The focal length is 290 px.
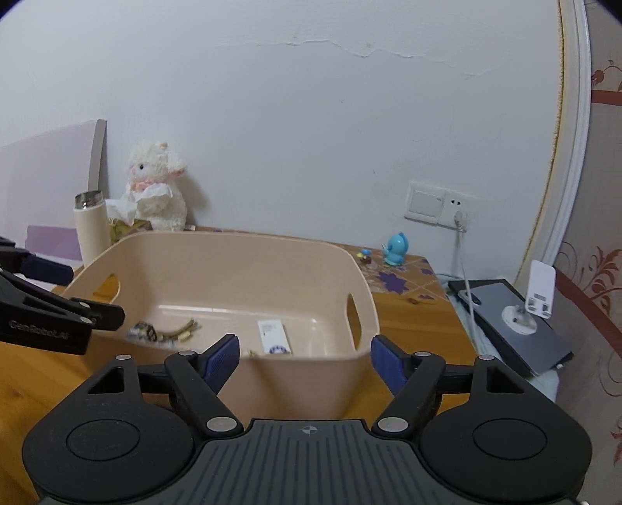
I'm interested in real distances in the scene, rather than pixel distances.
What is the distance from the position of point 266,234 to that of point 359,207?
0.750 feet

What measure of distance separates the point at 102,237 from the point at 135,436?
1.632 ft

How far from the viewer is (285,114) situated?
555 mm

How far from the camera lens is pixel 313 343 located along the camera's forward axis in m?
0.370

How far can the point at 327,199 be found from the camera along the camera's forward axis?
0.644m

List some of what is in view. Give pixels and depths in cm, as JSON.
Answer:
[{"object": "tablet", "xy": [490, 309], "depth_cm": 55.8}, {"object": "white box", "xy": [273, 337], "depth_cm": 35.4}]

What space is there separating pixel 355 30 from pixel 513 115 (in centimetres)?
41.6

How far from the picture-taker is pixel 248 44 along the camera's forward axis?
47.6 cm

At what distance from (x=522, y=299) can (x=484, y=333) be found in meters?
0.219

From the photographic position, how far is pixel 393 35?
44.5cm

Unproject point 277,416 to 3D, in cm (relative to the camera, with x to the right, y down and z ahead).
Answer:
(-2.8, 12.6, 23.3)

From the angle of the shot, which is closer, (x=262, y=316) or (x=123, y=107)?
(x=262, y=316)

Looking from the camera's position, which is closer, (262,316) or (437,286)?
(262,316)

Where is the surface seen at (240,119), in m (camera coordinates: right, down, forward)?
(-0.151, -0.339, 0.564)

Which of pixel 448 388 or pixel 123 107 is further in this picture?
pixel 123 107

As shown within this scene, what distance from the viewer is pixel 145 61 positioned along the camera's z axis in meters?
0.483

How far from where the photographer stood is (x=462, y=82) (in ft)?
1.566

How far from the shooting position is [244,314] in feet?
1.317
